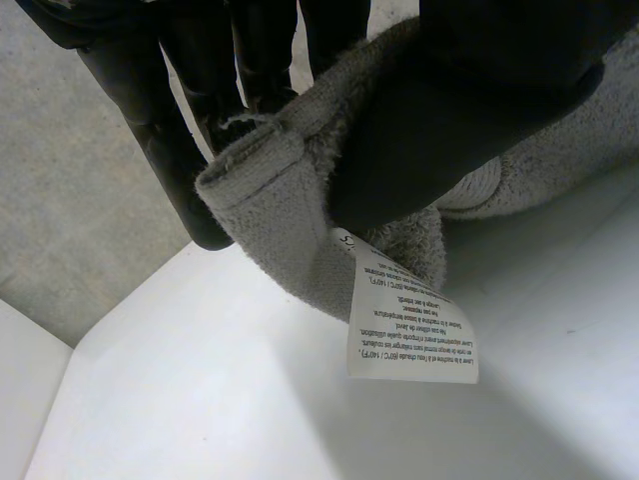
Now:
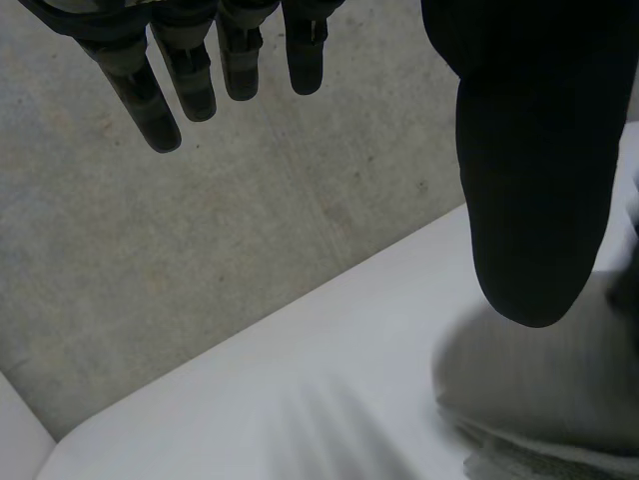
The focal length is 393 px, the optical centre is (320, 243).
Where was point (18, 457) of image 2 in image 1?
[38, 362]
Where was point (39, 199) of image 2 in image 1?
out of view
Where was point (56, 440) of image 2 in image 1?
[72, 347]
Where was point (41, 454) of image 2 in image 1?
[61, 358]
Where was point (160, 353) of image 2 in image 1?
[152, 245]
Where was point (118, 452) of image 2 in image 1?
[137, 333]
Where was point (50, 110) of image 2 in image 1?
out of view
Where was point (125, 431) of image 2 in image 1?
[138, 317]
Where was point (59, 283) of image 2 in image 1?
[18, 187]
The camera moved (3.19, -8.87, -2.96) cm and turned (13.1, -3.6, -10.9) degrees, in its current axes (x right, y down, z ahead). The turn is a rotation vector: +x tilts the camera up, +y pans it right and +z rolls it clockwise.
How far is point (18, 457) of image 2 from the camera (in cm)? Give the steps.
Match in image 1: (38, 362)
Lens distortion: small
Without the rotation = (38, 362) rotated by (-13.1, 3.6, 10.9) degrees = (26, 402)
Disparity in y = 402 - 457 = -55 px
Pixels from centre = 402 - 243 = 159 px
Depth = (focal length * move down - pixels from centre * move ahead) / disparity = (393 * (-8.87) - 159 * (-2.96)) / (-55) = (-3485.91 - (-470.64)) / (-55) = -3015.27 / (-55) = 54.8 cm
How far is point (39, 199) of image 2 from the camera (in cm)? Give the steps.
Match in image 1: out of view, so can't triangulate
Depth ≈ 59.5 cm
